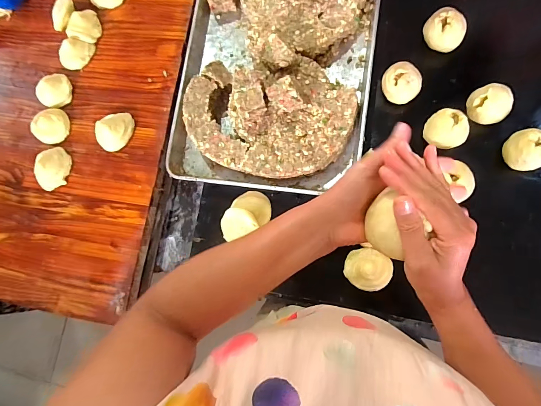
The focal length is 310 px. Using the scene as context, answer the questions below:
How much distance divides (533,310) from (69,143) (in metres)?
1.037

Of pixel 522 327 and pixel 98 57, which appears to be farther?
pixel 98 57

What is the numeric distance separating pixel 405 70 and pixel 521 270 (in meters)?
0.440

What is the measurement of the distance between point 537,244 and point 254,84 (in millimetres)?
618

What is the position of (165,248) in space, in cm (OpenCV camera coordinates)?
(-23.1, 10.1, 72.6)

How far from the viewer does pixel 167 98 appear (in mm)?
717

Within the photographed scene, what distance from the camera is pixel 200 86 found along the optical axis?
26.54 inches

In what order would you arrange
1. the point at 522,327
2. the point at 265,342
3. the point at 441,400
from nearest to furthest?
the point at 441,400, the point at 265,342, the point at 522,327

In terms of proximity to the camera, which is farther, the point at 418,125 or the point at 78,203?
the point at 78,203

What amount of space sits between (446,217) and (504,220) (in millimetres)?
430

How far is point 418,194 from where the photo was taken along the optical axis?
0.836 feet

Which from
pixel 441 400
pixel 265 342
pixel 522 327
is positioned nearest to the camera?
pixel 441 400

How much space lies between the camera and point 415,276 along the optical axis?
10.44 inches

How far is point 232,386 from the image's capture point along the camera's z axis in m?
0.240

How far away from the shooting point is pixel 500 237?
0.555 m

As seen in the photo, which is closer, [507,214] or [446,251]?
[446,251]

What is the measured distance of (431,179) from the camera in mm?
275

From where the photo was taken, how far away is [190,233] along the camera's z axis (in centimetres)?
71.4

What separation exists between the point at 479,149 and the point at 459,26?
0.243 metres

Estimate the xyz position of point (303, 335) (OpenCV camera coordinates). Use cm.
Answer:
(3.4, 12.8, 30.0)

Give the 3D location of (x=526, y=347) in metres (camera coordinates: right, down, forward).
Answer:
(0.478, 0.268, 0.530)

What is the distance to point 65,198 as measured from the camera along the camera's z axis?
29.00 inches

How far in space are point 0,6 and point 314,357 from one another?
1086 mm
